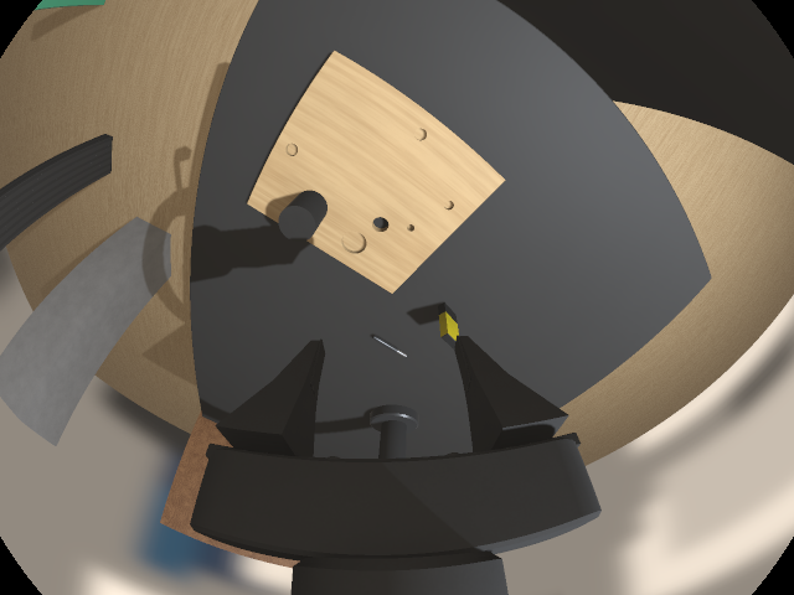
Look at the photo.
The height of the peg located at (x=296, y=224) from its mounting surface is 3.8 centimeters.
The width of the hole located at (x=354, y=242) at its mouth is 2.5 centimeters.
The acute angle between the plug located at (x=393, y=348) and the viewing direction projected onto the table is 53°.
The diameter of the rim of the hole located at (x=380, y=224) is 1.5 centimeters.
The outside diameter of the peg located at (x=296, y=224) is 3.3 centimeters.
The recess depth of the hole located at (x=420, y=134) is 0.3 centimeters.
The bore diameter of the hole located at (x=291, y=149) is 1.2 centimeters.
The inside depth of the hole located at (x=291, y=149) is 0.5 centimeters.
